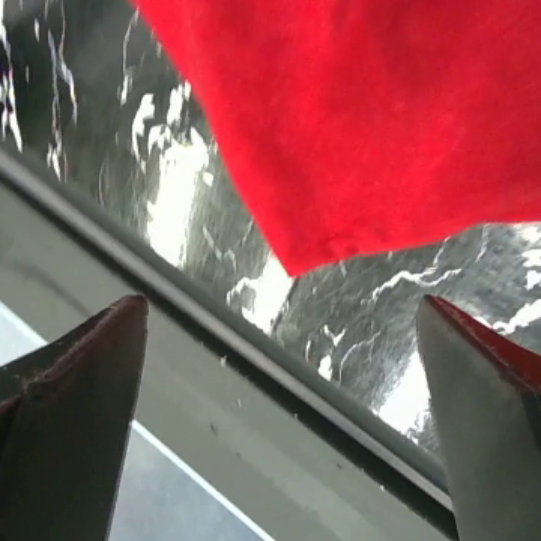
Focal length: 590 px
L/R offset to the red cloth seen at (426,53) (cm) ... 4.4 to the right
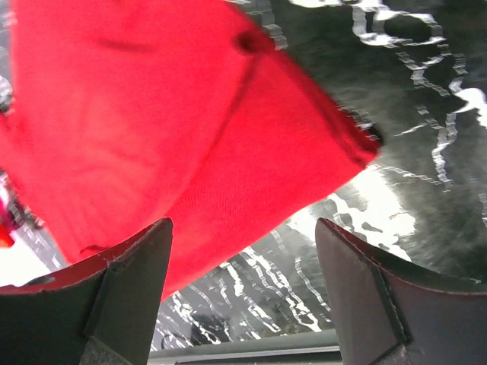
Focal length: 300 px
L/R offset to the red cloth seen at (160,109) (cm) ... 7.8 to the left
